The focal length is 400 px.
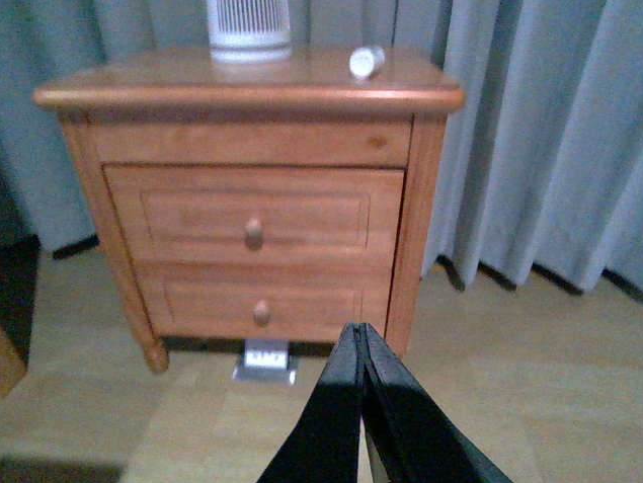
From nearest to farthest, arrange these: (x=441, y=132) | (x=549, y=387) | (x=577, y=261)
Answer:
1. (x=441, y=132)
2. (x=549, y=387)
3. (x=577, y=261)

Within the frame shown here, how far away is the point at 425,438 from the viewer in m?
0.06

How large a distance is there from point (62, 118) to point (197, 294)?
295mm

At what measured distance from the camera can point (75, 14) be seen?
2.608ft

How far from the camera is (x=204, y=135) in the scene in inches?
19.07

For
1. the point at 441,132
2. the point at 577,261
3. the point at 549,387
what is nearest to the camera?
the point at 441,132

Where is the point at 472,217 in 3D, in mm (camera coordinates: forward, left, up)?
(882, -330, 53)

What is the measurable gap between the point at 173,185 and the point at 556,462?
69.2cm

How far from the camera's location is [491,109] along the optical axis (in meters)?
0.77

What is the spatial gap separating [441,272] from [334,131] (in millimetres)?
649

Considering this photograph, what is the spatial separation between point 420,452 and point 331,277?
52.6 cm

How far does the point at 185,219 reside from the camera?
0.55m

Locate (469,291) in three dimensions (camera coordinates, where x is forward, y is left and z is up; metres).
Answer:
(0.955, -0.351, -0.118)

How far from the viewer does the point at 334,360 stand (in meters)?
0.08

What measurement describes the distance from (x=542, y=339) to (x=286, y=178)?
65.2cm

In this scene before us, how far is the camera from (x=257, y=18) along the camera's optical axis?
1.934 ft

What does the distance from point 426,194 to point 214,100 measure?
0.28 meters

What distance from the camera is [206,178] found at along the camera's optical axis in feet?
1.69

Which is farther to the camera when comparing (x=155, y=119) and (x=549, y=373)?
(x=549, y=373)

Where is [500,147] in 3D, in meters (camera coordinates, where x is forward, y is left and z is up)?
(0.775, -0.345, 0.182)

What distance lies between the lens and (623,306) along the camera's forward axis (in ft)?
2.98

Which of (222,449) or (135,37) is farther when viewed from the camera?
(135,37)

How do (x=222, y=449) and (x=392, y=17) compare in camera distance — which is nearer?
(x=222, y=449)
